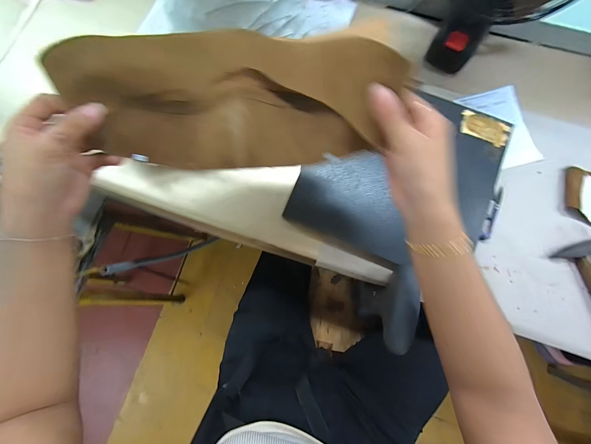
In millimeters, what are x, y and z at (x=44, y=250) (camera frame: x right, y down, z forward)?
(-230, 26, 239)

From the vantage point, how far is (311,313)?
2.006ft

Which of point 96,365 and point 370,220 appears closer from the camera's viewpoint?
point 370,220

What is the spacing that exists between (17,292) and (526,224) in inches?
25.86

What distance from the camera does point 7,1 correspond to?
53.5 cm

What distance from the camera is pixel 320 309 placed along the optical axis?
0.62 m

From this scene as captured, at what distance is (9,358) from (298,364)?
0.35m

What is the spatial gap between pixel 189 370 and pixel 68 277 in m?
0.97

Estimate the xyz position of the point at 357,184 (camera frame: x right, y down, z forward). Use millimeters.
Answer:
(103, -62, 430)

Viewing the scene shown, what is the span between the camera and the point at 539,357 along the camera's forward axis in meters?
1.02

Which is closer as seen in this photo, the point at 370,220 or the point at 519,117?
the point at 370,220

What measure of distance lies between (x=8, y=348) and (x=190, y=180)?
11.67 inches

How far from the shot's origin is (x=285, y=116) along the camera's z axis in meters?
0.27

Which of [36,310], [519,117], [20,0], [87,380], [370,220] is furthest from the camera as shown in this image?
[87,380]

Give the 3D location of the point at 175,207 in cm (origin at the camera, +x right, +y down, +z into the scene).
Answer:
(-20.4, -2.5, 44.2)

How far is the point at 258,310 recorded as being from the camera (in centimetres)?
60.6

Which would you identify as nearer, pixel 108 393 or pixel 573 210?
pixel 573 210

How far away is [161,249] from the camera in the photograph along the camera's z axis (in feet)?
4.06

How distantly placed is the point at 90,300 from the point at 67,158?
547 mm

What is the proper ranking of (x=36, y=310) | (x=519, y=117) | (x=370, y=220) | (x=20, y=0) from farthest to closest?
(x=20, y=0), (x=519, y=117), (x=370, y=220), (x=36, y=310)

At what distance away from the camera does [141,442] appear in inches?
36.99

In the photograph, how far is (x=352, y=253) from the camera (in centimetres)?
41.9

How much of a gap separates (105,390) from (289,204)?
4.073ft
